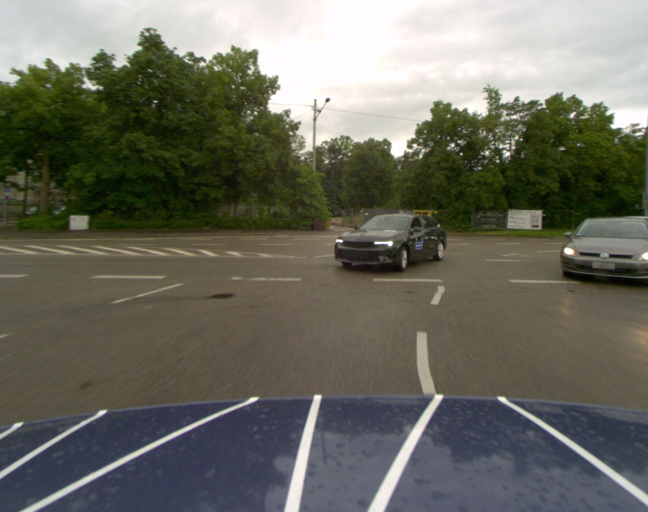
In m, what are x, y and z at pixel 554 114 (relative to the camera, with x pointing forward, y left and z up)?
(32.82, -21.64, 13.36)

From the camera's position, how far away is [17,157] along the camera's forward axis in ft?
87.3

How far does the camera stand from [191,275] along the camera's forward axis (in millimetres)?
8806

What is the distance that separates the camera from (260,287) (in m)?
7.69

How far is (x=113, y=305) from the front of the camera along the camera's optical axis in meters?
6.19

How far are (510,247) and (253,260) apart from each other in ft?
38.0

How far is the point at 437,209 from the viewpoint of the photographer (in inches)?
1233

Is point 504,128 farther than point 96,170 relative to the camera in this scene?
Yes

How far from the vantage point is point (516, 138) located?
27645 mm

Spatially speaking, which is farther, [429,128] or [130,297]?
[429,128]

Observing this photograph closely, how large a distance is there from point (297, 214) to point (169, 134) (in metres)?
11.1

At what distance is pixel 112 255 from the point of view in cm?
1221

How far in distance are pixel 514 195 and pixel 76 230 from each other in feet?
116

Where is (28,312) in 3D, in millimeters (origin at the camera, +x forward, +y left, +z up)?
(5750, 4698, -873)

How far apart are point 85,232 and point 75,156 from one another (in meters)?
8.56

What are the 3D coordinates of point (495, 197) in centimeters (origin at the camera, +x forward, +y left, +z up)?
(3039, -1451, 501)

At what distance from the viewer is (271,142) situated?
24.6 meters

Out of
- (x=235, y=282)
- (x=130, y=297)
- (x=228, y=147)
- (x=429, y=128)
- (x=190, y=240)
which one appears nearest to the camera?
(x=130, y=297)

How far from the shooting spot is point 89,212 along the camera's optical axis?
27.5 m

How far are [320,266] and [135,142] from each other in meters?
18.9

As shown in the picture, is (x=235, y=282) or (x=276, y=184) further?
(x=276, y=184)

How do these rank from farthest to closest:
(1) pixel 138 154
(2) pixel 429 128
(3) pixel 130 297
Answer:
(2) pixel 429 128
(1) pixel 138 154
(3) pixel 130 297

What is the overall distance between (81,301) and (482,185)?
1158 inches
